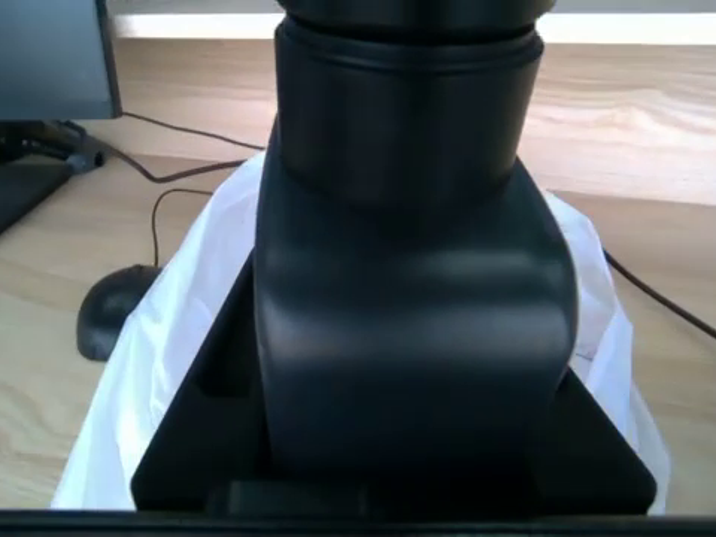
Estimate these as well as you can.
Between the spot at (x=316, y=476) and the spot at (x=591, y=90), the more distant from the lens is the spot at (x=591, y=90).
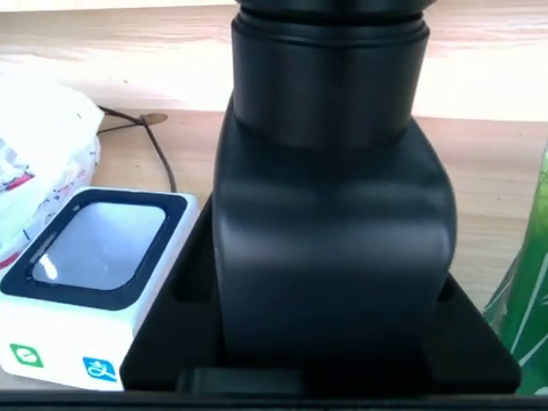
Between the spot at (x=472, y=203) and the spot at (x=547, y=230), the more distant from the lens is the spot at (x=472, y=203).
